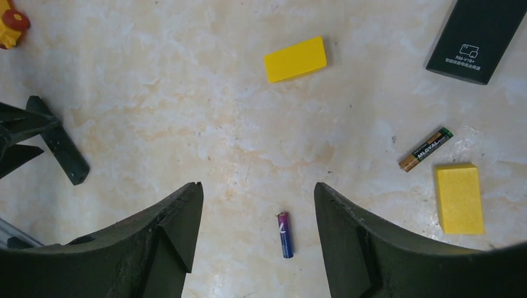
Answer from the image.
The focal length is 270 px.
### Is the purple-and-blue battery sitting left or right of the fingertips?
right

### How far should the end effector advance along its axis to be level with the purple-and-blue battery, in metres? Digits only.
0.04

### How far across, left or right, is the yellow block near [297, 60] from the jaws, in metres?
right 0.03

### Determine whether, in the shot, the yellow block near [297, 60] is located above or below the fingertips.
above

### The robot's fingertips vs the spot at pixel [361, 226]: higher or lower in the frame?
higher

